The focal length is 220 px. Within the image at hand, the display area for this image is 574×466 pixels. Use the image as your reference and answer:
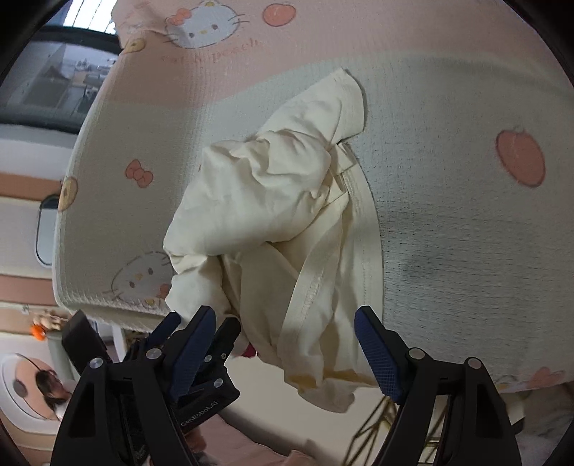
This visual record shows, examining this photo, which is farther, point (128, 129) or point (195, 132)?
point (195, 132)

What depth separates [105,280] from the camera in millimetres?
232

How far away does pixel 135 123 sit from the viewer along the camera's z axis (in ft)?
0.817

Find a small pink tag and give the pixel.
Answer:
(249, 350)

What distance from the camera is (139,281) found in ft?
0.881

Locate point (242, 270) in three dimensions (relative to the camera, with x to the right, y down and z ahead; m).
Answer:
(-0.036, 0.021, 0.175)

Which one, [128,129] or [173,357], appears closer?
[173,357]

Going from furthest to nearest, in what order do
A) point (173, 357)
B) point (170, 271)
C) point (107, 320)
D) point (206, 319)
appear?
point (170, 271)
point (107, 320)
point (206, 319)
point (173, 357)

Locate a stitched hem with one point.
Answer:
[312, 283]

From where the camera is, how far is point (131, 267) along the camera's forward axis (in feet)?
0.863

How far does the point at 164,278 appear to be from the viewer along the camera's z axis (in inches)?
11.71

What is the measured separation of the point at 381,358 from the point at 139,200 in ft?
1.125

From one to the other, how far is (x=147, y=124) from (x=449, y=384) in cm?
43.0

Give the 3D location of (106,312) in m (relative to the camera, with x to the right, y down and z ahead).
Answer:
(-0.257, 0.097, 0.224)

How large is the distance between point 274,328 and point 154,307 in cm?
21.2

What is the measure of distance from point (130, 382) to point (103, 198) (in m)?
0.294

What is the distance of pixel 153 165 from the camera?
0.284 m

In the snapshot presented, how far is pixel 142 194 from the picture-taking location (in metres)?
0.275

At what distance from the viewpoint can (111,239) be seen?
24.1 centimetres
